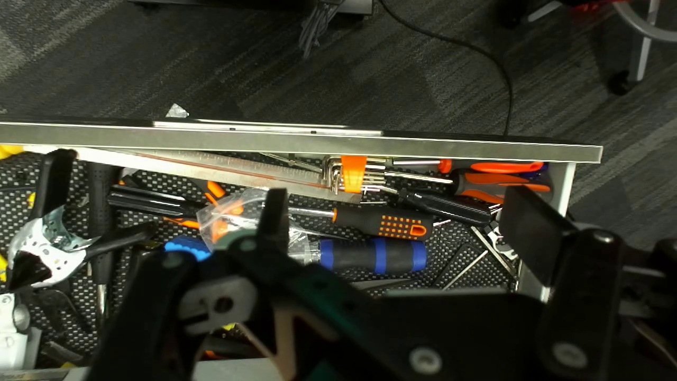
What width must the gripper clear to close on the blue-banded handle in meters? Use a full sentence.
From the image, the width of the blue-banded handle is estimated at 0.037 meters.
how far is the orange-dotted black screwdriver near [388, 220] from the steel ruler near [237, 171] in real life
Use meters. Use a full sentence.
In the real scene, the steel ruler and the orange-dotted black screwdriver are separated by 0.160 meters, point to point.
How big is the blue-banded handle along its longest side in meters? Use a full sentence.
Taking its longest dimension, the blue-banded handle measures about 0.115 meters.
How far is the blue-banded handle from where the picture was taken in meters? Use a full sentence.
The blue-banded handle sits 0.408 meters from the camera.
